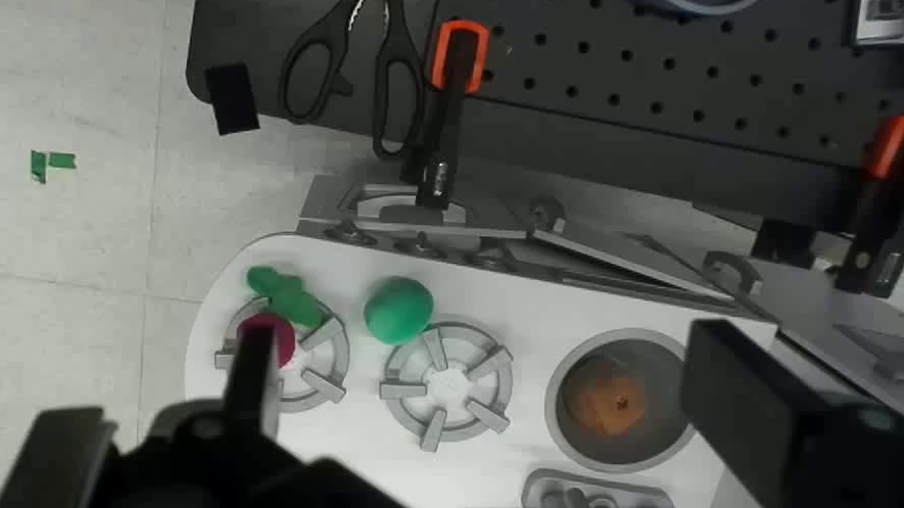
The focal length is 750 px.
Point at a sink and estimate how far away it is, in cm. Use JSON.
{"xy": [558, 430], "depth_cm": 78.6}
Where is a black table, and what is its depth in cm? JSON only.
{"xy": [616, 109], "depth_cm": 56.1}
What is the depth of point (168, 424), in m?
0.116
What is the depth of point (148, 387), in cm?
134.7
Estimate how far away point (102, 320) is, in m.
1.314
